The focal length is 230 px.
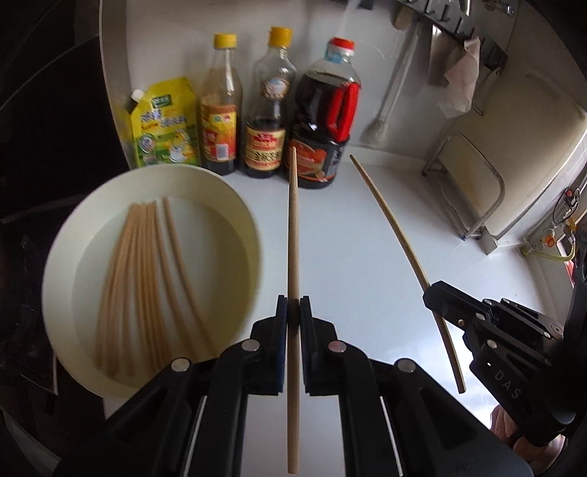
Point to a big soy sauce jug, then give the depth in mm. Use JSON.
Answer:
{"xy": [323, 121], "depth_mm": 300}

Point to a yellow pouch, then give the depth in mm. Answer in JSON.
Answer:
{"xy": [161, 121], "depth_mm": 300}

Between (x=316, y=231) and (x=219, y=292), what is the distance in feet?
0.566

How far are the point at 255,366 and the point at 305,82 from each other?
325mm

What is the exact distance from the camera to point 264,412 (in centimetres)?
19.6

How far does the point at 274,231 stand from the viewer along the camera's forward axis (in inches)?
12.97

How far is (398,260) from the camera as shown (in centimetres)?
33.9

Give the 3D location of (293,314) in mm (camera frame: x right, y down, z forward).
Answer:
(0, 38, 122)

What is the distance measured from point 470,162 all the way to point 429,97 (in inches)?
6.59

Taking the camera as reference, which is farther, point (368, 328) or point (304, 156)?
point (304, 156)

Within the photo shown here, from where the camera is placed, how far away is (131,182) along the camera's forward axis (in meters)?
0.255

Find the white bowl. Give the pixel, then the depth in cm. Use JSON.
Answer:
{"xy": [242, 206], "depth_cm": 24.6}

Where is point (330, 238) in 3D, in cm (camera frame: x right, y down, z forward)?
(5.6, -1.1, 33.9)

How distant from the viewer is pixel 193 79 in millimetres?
269

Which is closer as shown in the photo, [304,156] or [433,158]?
[304,156]

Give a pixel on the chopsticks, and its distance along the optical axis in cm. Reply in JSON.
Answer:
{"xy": [147, 279], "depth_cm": 22.6}

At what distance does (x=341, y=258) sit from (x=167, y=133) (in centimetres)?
36.3

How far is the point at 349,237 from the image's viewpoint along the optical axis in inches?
13.64

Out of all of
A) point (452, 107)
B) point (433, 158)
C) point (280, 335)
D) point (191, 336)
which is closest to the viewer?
point (280, 335)

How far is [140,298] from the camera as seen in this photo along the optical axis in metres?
0.211

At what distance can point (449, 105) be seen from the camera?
27.9 cm
